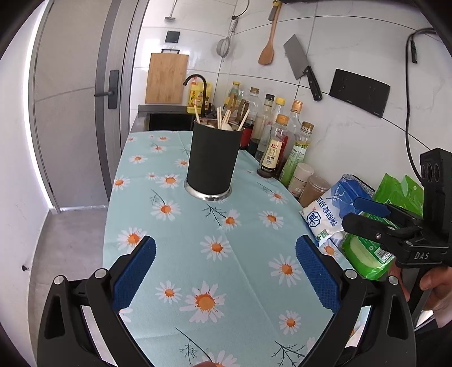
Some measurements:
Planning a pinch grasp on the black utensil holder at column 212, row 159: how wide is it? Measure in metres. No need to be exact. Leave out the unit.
0.10
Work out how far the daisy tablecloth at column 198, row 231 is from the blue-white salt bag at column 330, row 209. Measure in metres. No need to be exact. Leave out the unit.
0.30
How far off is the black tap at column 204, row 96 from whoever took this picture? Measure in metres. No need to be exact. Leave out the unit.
0.98
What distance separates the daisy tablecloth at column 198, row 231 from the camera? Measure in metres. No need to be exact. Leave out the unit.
0.31
